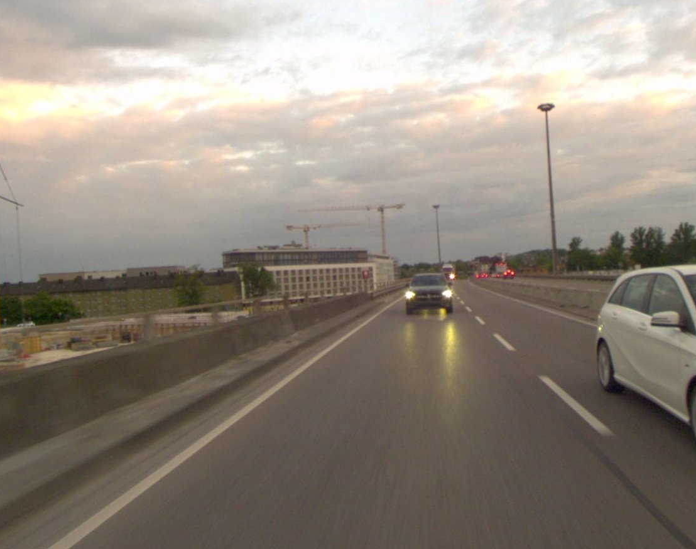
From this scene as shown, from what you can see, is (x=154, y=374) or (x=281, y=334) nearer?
(x=154, y=374)

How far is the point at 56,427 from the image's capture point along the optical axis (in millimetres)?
5516

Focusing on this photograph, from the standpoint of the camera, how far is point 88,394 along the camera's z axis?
20.0 feet

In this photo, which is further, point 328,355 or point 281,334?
point 281,334

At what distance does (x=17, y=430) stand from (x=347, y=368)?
19.5 ft

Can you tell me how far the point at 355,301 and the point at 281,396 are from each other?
16.6 meters

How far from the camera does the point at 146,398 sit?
705 cm

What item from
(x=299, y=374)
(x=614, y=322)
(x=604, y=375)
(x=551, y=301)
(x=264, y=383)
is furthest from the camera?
(x=551, y=301)

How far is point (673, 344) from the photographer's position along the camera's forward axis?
523 cm

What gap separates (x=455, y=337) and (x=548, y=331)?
8.48ft

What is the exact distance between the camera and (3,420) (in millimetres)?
4982

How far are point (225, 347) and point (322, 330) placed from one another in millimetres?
6289

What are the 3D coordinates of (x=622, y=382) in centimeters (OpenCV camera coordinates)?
(305, 120, 596)

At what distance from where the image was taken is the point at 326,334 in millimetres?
15117

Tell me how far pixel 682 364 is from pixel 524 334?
944 centimetres

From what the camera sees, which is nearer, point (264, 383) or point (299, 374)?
point (264, 383)

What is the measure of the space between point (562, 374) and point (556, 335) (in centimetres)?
533

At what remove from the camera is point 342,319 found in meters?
19.7

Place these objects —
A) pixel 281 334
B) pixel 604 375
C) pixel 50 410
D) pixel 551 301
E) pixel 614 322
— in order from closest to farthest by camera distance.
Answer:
pixel 50 410, pixel 614 322, pixel 604 375, pixel 281 334, pixel 551 301

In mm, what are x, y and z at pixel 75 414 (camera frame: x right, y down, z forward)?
(-2540, 1340, 5842)

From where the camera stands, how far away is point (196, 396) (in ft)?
25.5

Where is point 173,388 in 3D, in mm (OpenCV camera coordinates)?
(-2192, 1483, 7761)

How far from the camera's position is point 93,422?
6.04 metres
